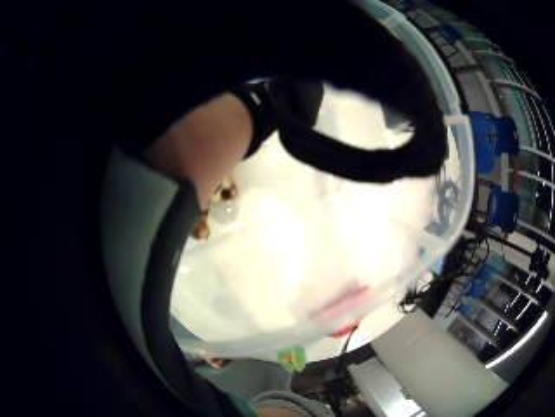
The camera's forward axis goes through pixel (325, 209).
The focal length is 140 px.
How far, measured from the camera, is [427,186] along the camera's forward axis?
0.293 metres

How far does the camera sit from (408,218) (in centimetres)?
29.2

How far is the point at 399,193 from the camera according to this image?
0.884 ft

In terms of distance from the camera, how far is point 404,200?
0.913ft

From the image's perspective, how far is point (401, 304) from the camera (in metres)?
0.390

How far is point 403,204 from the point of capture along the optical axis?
0.278 meters

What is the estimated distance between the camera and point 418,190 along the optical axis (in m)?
0.287

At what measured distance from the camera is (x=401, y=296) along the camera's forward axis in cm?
37.0
